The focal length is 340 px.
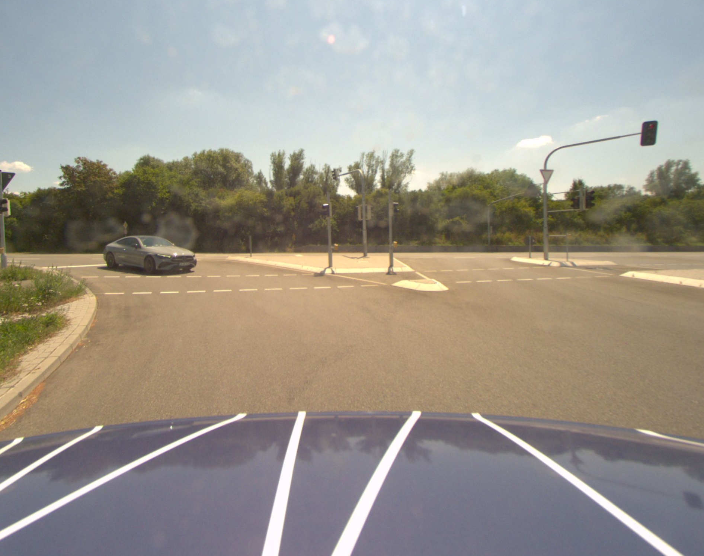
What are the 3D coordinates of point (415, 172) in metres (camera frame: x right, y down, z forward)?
(9.31, -16.26, 52.65)

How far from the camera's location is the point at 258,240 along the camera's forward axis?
38.0 m

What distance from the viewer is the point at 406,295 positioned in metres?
9.36

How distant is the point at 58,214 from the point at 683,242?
76386mm

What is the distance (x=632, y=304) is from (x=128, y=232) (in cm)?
3880

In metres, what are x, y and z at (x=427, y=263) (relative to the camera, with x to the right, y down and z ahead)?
(3.65, -0.77, 17.89)

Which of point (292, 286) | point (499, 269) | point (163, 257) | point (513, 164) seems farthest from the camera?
point (513, 164)

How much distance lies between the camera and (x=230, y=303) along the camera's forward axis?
8.20m

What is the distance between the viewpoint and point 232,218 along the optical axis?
116 feet

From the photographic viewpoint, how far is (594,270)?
14.8 metres

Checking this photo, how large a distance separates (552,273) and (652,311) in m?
6.71

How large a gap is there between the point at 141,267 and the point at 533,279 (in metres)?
14.0

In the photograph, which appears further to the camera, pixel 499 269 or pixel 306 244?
pixel 306 244

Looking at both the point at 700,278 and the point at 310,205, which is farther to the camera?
the point at 310,205

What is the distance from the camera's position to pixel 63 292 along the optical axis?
729cm

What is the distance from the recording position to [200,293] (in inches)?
364

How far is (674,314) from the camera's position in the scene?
746cm

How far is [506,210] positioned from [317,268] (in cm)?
4057

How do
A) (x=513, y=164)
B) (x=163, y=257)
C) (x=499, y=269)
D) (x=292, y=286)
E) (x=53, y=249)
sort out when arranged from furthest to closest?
(x=513, y=164) > (x=53, y=249) > (x=499, y=269) > (x=163, y=257) > (x=292, y=286)

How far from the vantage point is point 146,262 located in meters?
11.9

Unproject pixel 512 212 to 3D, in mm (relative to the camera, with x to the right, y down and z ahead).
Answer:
(21238, -9051, 49031)

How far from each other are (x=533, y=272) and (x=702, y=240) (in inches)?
2132

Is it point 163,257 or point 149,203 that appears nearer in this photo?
point 163,257
